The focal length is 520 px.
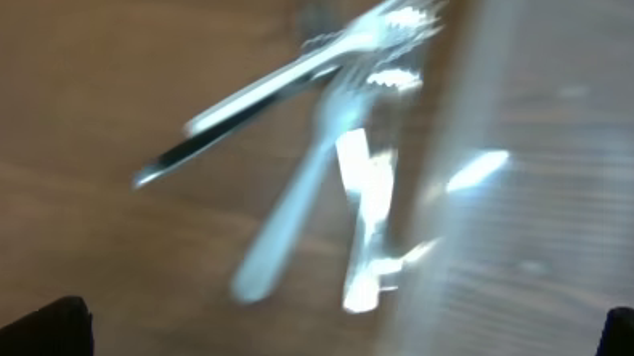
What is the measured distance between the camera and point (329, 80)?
1.056ft

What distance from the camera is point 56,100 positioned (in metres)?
0.311

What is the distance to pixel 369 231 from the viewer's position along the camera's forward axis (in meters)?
0.317

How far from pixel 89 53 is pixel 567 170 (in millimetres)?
307

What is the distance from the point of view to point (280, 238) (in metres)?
0.312

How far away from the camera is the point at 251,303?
0.309 meters

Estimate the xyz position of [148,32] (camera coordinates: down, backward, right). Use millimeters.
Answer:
(-89, -318, -102)

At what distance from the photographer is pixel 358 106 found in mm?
322

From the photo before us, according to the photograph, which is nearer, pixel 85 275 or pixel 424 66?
pixel 85 275

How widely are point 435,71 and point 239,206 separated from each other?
149 millimetres

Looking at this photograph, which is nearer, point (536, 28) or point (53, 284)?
point (53, 284)

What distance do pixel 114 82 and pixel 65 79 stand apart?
0.028m

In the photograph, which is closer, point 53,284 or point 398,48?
point 53,284

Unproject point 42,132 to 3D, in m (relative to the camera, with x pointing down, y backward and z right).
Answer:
(-0.027, -0.309, -0.158)

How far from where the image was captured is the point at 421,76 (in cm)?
32.7

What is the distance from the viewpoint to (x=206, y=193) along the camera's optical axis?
0.312 metres

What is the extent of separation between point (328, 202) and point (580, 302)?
0.559 feet

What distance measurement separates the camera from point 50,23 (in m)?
0.315

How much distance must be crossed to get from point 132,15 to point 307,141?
13.2cm

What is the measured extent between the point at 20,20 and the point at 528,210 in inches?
13.07

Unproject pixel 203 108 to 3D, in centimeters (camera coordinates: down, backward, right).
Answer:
(-4.2, -31.6, -6.8)
